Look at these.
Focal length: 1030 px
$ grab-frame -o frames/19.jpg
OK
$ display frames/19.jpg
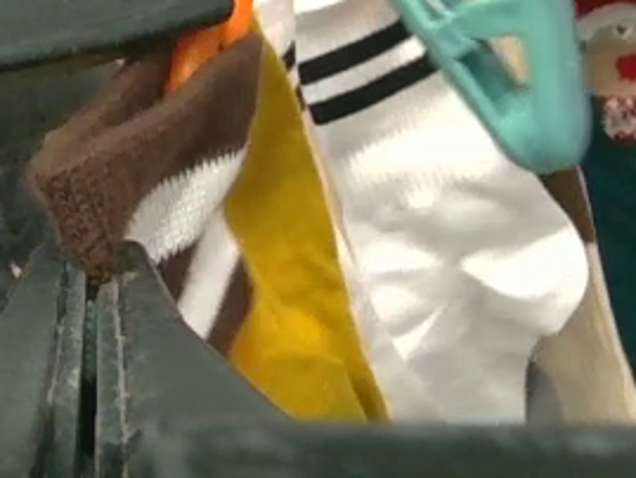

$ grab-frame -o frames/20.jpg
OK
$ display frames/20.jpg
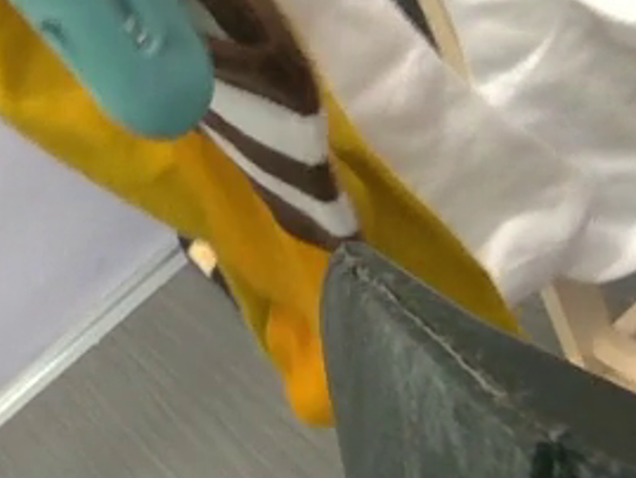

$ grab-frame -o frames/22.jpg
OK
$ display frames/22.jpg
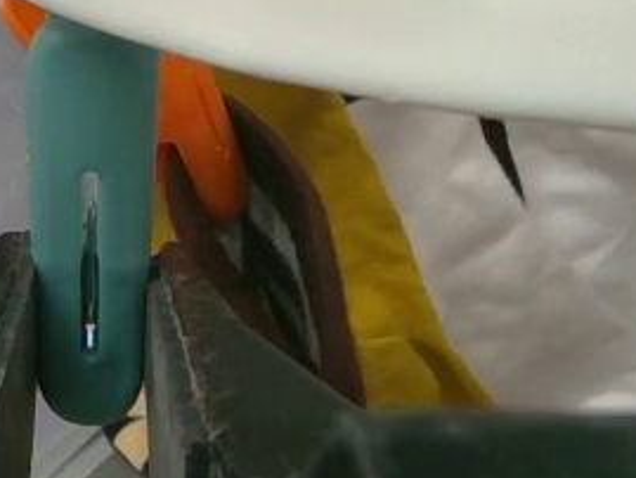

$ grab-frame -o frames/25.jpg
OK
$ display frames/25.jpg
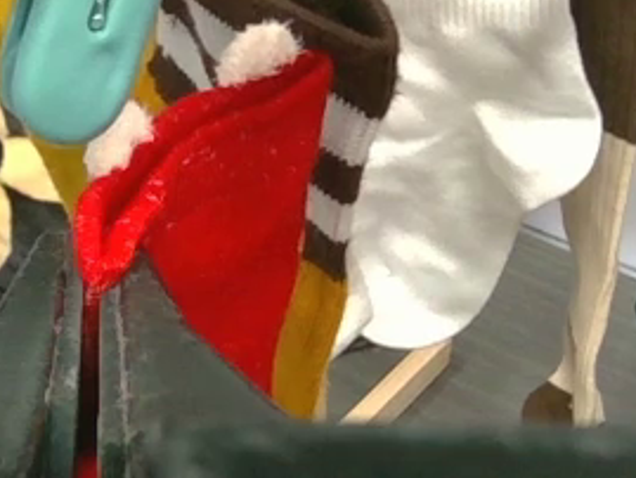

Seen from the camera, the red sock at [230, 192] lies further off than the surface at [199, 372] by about 53 mm.
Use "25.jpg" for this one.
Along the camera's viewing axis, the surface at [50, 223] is 591 mm out.
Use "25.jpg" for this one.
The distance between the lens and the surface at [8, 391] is 86 mm.
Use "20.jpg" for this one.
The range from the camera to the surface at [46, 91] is 241 mm.
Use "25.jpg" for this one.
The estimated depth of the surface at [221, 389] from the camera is 91 mm.
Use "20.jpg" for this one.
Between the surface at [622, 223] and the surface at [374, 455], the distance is 348 mm.
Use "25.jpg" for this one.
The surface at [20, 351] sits 96 mm from the camera.
